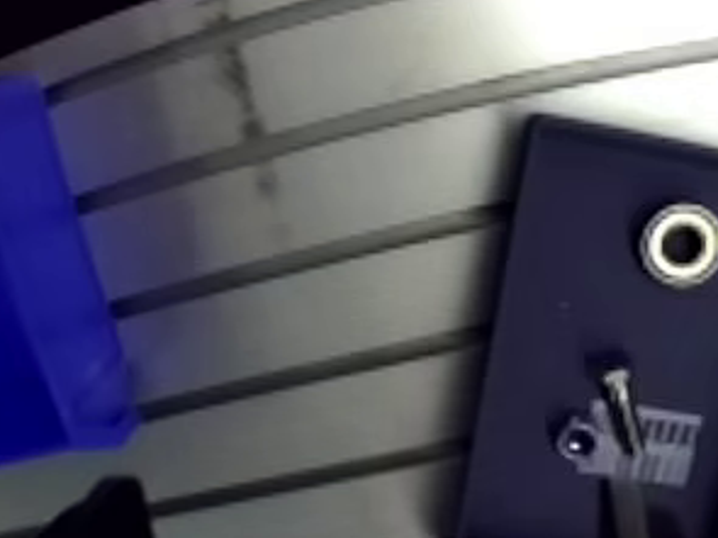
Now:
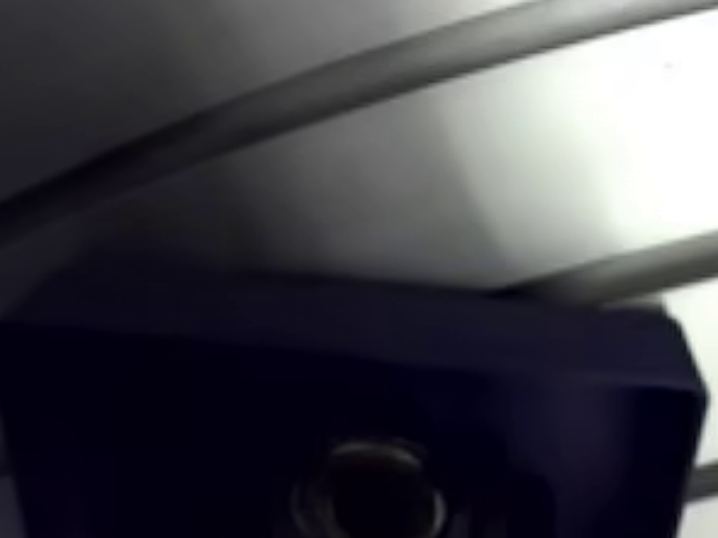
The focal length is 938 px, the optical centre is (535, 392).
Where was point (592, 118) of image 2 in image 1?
out of view
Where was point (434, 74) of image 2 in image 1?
out of view
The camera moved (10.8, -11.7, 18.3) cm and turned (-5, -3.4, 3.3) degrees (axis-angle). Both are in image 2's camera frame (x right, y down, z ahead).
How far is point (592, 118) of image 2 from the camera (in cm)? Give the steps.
Match in image 1: out of view, so can't triangulate
Depth ≈ 16.0 cm
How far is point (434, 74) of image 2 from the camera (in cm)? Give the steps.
Match in image 1: out of view, so can't triangulate
Depth ≈ 16.2 cm
